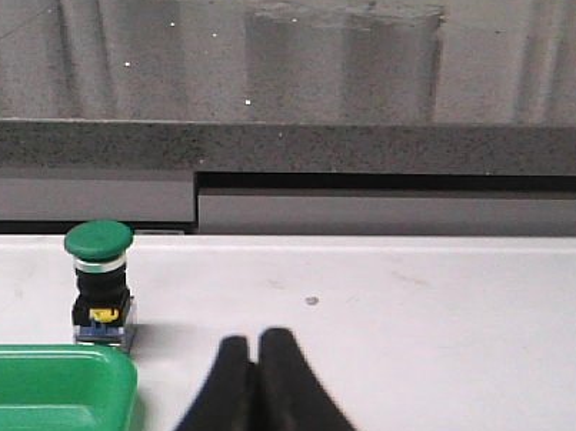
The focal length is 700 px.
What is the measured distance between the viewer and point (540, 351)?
1.459 ft

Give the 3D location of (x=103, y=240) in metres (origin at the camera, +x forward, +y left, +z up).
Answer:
(0.393, 0.104, -0.014)

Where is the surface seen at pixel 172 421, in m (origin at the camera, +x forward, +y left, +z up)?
(0.376, 0.062, -0.109)

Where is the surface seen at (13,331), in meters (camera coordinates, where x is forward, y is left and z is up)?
(0.440, 0.173, -0.073)

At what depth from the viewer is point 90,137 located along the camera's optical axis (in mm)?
511

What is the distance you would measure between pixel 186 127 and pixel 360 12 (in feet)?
1.602

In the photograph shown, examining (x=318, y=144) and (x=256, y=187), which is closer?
(x=318, y=144)

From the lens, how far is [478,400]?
0.402m

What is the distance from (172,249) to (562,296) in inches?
11.11

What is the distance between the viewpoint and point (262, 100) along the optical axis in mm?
567

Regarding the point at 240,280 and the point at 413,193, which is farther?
the point at 413,193

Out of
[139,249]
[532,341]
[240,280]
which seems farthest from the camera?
[139,249]

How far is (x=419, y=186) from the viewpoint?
1.850 feet

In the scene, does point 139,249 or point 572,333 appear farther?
point 139,249

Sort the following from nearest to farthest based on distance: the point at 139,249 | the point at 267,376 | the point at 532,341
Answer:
the point at 267,376 → the point at 532,341 → the point at 139,249

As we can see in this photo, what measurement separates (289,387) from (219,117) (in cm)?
44.3

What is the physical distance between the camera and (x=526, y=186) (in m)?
0.567

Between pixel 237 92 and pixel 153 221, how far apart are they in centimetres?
13.0

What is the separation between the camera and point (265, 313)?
0.469 metres

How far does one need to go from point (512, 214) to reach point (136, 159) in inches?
11.81

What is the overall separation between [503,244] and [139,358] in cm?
30.2

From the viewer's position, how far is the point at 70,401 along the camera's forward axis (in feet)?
1.253

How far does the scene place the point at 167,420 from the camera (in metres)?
0.376
